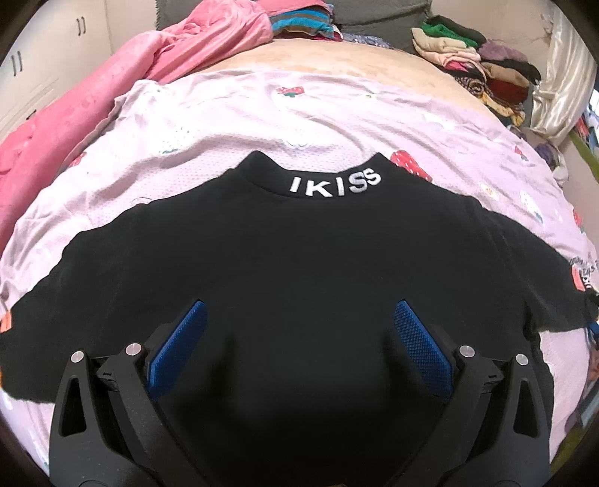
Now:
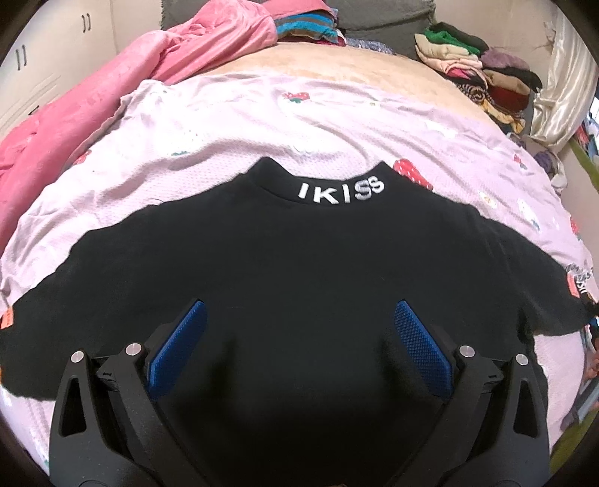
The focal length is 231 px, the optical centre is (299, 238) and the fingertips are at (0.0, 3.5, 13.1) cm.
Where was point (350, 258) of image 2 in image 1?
[345, 254]
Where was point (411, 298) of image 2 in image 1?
[411, 297]
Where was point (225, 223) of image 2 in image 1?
[214, 220]
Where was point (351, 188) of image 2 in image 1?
[346, 180]
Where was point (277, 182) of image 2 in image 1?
[268, 176]
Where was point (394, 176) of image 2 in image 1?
[391, 167]
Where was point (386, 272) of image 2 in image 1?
[384, 268]
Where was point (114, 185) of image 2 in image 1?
[105, 186]
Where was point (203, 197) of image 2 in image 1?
[193, 194]
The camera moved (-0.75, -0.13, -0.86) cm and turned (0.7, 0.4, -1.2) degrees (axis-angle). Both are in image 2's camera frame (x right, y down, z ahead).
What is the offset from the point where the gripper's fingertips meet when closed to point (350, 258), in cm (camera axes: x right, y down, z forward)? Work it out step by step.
In image 1: (345, 254)
Lens distortion: small
Without the rotation = (345, 254) rotated by (-0.7, -0.4, 1.2) degrees = (343, 258)
Shift in x = 343 - 350 = -7 px, too small to triangulate
Depth by eye ≈ 17.3 cm
Right of the camera = (x - centre x) × depth / focal length = (350 - 299) × 17.3 / 231 = 3.8 cm
Down from the camera = (y - centre y) × depth / focal length = (258 - 238) × 17.3 / 231 = 1.5 cm
From the fingertips = (right, down, depth) - fingertips = (3.8, 1.5, 17.3) - (0.0, 3.5, 13.1) = (3.8, -2.0, 4.2) cm
Would closing now pinch that exact spot? no
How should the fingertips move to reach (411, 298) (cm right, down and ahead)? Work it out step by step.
In image 1: (411, 297)
Lens distortion: too large to triangulate
Depth by eye ≈ 15.7 cm
Right of the camera ≈ 8.5 cm
Down from the camera ≈ 4.6 cm
From the fingertips = (right, down, depth) - fingertips = (8.5, 4.6, 15.7) - (0.0, 3.5, 13.1) = (8.5, 1.1, 2.6) cm
Would closing now pinch that exact spot? no
